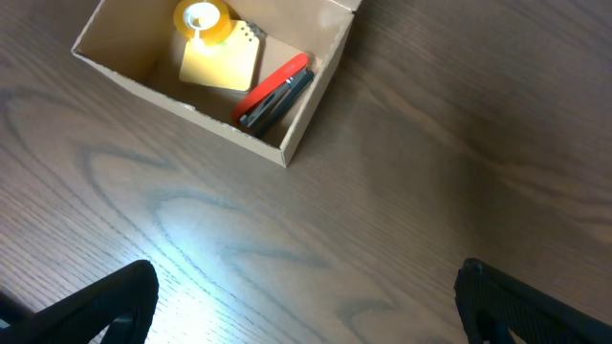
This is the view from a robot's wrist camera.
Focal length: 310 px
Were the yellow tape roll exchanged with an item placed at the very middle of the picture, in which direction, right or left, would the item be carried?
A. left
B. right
A. left
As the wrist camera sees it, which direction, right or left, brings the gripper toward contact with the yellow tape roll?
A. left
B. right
A. left
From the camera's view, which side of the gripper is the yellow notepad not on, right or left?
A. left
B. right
B. right
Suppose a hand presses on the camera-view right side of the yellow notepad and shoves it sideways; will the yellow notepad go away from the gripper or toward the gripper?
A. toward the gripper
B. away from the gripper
B. away from the gripper
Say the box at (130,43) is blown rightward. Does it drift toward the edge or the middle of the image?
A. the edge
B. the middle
B. the middle
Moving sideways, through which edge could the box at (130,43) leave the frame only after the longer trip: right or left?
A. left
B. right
B. right
